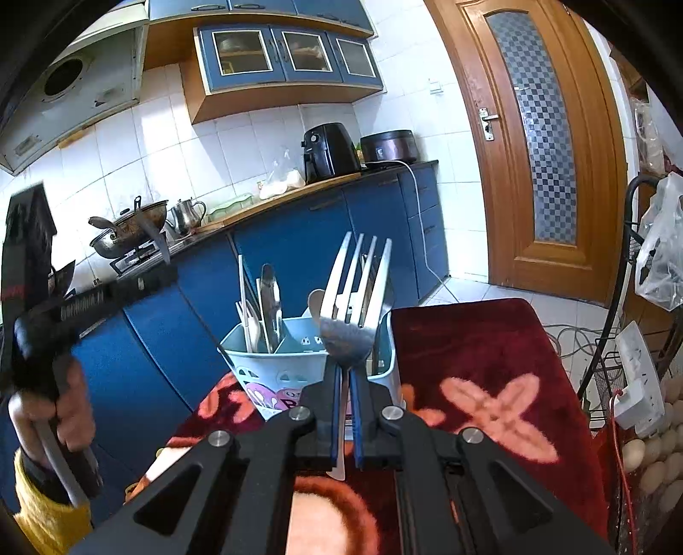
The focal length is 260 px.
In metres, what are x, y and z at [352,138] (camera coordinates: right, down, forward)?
(0.066, -1.066, 1.545)

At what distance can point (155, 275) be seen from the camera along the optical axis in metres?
0.163

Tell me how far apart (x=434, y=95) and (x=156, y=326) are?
1.682m

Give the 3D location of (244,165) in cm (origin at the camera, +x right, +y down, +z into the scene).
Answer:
(-49.4, -66.0, 113.8)

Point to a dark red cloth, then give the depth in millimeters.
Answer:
(478, 354), 341 millimeters

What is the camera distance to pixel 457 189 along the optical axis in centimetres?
134.3

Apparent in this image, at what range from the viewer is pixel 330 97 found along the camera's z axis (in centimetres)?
124.8

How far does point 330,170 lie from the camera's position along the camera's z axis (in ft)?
3.626

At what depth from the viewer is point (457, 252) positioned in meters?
1.555

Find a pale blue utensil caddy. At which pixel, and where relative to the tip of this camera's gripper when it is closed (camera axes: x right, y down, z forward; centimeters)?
(273, 363), offset (-6.8, 2.9, 11.4)

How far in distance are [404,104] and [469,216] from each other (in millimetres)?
804

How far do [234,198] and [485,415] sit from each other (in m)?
1.210

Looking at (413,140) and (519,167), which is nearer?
(519,167)

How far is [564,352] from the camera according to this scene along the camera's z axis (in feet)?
2.723

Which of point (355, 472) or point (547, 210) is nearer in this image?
point (355, 472)

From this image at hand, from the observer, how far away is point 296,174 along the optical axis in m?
1.038

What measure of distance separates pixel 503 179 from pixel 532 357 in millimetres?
1186

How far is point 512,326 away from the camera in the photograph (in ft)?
1.194

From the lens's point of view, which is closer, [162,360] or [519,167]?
[162,360]

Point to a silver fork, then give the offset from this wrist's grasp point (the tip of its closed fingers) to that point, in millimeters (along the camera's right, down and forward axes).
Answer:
[348, 339], offset (2, -18, -19)
